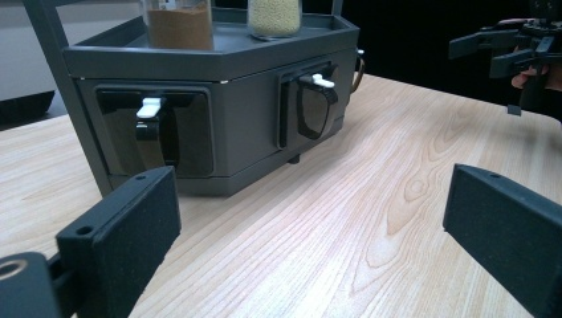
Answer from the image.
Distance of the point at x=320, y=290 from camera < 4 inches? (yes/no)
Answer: no
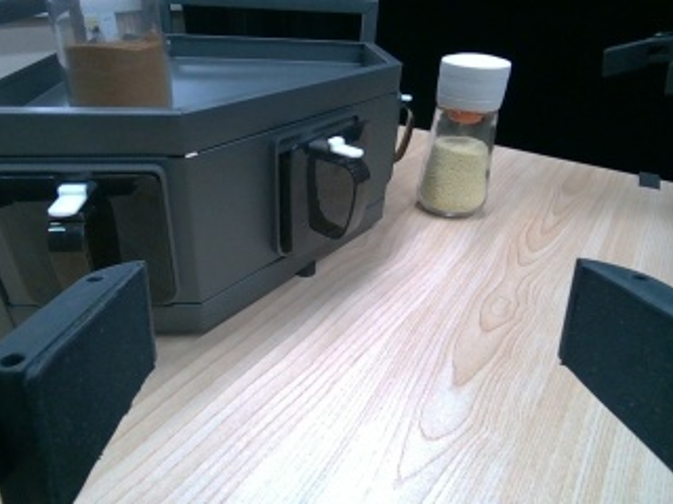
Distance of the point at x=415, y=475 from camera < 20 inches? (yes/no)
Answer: yes
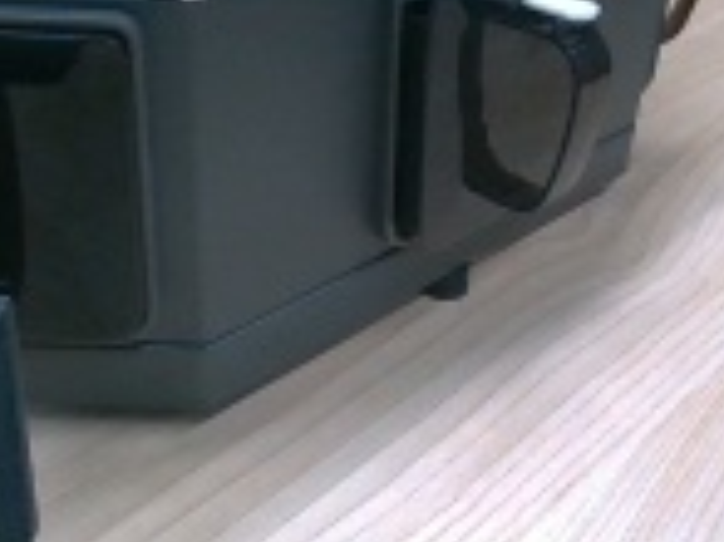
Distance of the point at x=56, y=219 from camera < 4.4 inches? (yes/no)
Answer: no
